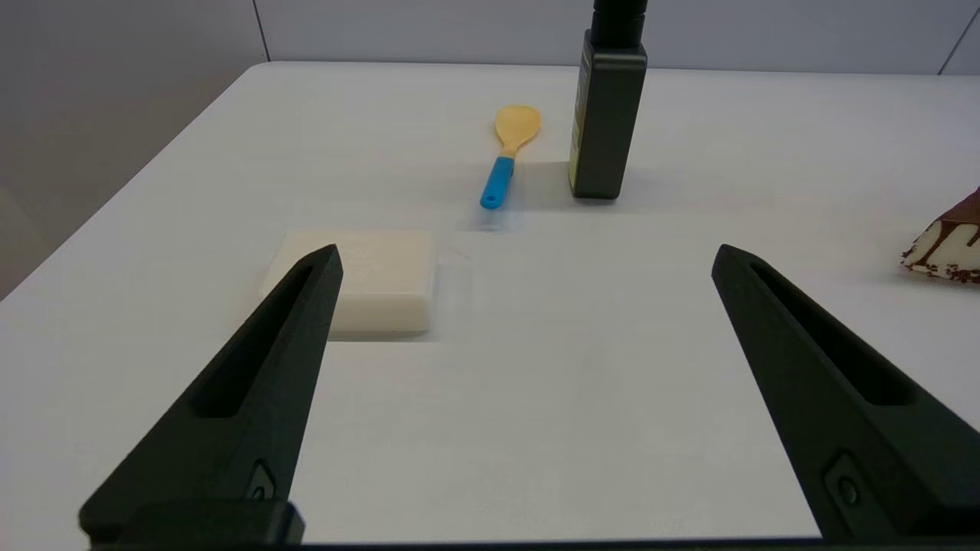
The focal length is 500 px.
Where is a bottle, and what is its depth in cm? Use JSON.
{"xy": [614, 54], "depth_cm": 29.7}
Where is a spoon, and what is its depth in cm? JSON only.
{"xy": [518, 117], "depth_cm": 45.6}
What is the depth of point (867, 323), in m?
0.271
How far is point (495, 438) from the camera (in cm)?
21.3
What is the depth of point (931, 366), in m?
0.249
